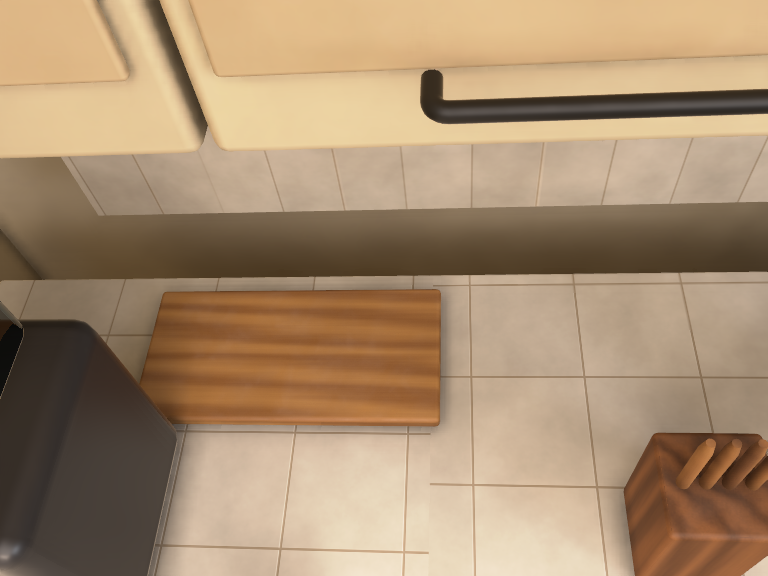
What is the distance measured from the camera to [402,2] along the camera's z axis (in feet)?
1.692

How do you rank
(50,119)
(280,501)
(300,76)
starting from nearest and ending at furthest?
(300,76) → (50,119) → (280,501)

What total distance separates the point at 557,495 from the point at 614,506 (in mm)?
81

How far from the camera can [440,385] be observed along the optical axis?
3.898ft

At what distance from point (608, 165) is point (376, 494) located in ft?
2.227

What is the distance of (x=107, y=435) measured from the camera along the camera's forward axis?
92.2 centimetres

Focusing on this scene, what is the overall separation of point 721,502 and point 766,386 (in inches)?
14.66

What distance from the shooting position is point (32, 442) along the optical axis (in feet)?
2.622

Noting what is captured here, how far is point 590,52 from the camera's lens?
0.543 metres

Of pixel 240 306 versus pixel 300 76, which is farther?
pixel 240 306

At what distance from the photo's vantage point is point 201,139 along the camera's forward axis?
671 millimetres

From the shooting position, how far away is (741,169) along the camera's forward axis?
1.259 meters

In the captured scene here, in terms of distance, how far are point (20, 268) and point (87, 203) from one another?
1.115ft

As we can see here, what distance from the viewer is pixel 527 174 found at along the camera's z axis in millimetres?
1296

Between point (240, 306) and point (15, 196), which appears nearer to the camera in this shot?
point (240, 306)

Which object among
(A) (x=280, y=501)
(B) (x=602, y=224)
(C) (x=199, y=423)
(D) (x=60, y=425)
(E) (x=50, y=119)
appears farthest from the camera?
(B) (x=602, y=224)

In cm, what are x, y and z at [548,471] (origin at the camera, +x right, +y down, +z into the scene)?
(24.5, 27.4, 109.3)

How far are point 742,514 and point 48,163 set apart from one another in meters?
1.482

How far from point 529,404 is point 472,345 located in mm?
138

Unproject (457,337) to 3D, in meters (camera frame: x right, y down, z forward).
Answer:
(0.124, 0.084, 1.235)

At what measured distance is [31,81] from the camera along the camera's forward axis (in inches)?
23.35

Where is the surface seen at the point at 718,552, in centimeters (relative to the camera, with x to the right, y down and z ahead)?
(39.3, 31.0, 86.0)

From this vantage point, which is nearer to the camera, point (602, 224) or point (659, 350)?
point (659, 350)
